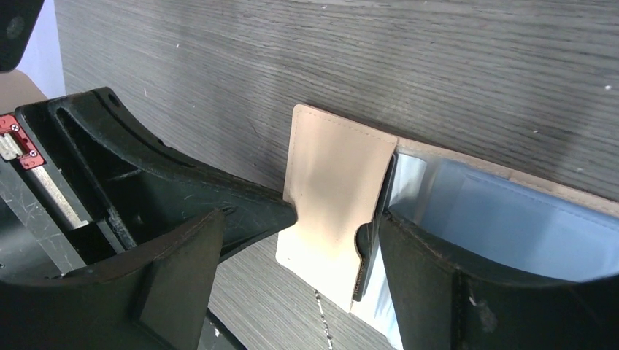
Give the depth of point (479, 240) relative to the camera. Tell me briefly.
The distance between the lens and point (479, 240) is 127 mm.
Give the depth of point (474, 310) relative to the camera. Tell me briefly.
The distance between the lens and point (474, 310) is 67 mm.
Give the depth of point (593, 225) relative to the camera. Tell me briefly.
The distance between the lens and point (593, 225) is 103 mm.
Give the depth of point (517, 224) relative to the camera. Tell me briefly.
The distance between the lens and point (517, 224) is 117 mm.
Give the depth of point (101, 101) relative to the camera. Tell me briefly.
The distance between the lens and point (101, 101) is 148 mm.
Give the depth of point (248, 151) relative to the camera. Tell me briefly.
The distance between the lens and point (248, 151) is 206 mm.
